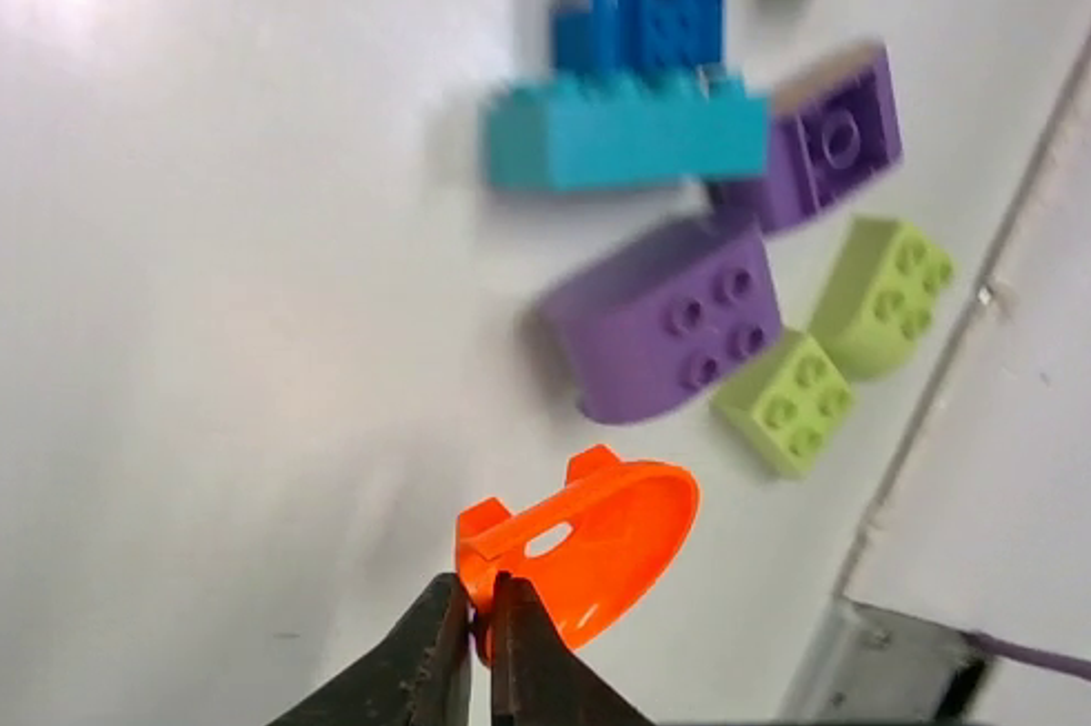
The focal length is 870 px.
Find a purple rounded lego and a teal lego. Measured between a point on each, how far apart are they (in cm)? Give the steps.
Purple rounded lego: pixel (658, 320), depth ≈ 20.9 cm
Teal lego: pixel (618, 132), depth ≈ 19.7 cm
Difference in the image plane ≈ 4.2 cm
Depth difference = 20.9 − 19.7 = 1.2 cm
Total distance = √(difference in the image plane² + depth difference²) = √(4.2² + 1.2²) = 4.4 cm
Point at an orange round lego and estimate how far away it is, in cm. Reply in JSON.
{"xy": [629, 511], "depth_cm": 16.3}
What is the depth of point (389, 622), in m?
0.245
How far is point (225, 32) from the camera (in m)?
0.179
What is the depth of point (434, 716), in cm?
10.7
